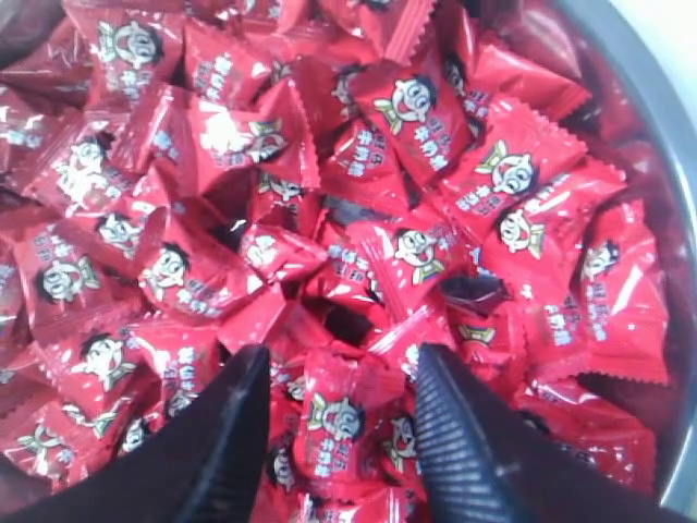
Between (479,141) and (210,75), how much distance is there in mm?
78

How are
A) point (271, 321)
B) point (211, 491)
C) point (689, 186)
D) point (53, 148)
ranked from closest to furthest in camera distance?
point (211, 491) < point (689, 186) < point (271, 321) < point (53, 148)

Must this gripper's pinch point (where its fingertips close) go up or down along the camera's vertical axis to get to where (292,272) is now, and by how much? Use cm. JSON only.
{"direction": "up", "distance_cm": 2.2}

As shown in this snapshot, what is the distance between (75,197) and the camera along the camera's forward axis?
0.536 feet

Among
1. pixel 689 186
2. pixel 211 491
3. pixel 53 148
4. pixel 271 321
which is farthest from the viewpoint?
pixel 53 148

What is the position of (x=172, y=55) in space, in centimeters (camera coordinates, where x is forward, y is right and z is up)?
(15.2, -4.9, 5.2)

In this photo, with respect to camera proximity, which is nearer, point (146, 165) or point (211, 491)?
point (211, 491)

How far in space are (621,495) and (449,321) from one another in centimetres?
8.5

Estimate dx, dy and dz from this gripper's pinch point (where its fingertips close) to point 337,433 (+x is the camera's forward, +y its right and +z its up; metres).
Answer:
(0.019, -0.002, -0.018)

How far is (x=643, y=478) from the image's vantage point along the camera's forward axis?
0.427 ft

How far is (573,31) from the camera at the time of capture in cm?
12.8

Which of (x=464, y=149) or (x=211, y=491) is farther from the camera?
(x=464, y=149)

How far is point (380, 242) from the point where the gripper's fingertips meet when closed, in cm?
3.8

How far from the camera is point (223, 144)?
14.5cm

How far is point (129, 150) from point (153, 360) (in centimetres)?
6.3

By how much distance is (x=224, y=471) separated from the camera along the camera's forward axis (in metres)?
0.080

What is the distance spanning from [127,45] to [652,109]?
0.132 metres

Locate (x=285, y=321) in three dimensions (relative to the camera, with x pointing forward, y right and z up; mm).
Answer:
(146, -17, -23)

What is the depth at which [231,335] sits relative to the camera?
15.5 cm

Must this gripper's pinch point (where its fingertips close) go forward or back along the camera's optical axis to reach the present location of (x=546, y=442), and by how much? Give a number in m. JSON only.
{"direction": "back", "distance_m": 0.041}

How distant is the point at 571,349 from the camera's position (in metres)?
0.149

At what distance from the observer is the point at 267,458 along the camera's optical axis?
13.9 centimetres

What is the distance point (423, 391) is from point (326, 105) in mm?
77

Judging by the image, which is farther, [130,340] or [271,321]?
[130,340]

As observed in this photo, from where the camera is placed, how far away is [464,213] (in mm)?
158

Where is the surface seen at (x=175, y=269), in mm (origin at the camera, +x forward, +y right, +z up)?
(148, -47, -8)

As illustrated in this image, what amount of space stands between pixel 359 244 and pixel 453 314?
0.116ft
